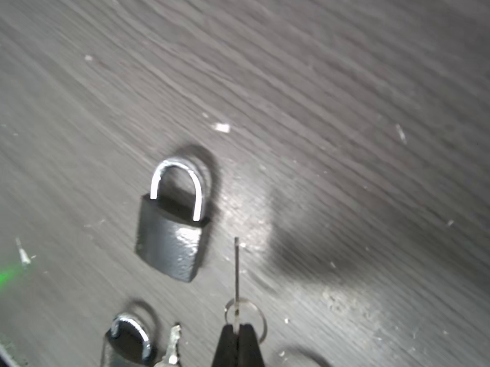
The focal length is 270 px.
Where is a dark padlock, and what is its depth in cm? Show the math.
Position in the image: (172, 224)
Endpoints: (166, 273), (182, 158)
Size in pixels = √((182 - 166)² + (273 - 158)²) = 116 px
Actual size ≈ 4.9 cm
Distance = focal length × actual size / size in pixels = 270 × 4.9 / 116 = 11.4 cm
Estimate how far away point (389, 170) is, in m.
0.088
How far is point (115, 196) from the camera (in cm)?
14.1
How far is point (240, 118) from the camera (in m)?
0.104
